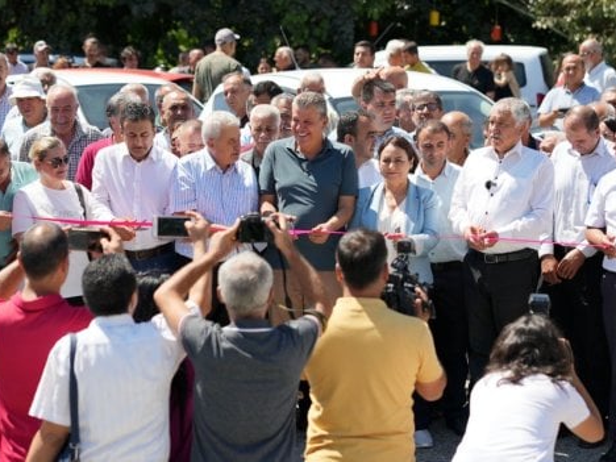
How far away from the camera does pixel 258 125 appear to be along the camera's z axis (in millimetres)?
9909

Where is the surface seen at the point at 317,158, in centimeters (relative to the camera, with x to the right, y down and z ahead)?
(6, -44, 931)

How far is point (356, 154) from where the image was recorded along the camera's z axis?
10076 mm

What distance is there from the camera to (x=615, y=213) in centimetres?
906

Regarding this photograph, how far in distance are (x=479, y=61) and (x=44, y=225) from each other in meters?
13.0

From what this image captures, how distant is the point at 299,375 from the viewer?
613 cm

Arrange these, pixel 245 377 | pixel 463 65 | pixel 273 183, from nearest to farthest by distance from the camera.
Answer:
pixel 245 377 → pixel 273 183 → pixel 463 65

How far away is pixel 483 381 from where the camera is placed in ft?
20.8

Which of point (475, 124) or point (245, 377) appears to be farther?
point (475, 124)

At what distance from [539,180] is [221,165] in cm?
194

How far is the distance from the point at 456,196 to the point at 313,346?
365 cm

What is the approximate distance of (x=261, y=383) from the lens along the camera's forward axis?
19.8 ft

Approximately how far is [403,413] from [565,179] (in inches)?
144

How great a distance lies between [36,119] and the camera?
11.8 meters

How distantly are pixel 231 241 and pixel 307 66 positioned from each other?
1617cm

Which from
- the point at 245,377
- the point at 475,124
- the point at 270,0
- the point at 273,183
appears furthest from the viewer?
the point at 270,0

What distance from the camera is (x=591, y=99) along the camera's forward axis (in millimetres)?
15510

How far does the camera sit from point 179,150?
10.4m

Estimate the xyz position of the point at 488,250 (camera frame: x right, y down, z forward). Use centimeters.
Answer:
(112, 12, 944)

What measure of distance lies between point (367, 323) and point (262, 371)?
21.4 inches

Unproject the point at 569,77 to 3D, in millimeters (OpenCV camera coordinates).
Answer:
(2641, -1557, 15488)

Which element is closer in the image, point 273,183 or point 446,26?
point 273,183

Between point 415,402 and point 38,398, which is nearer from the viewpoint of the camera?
point 38,398
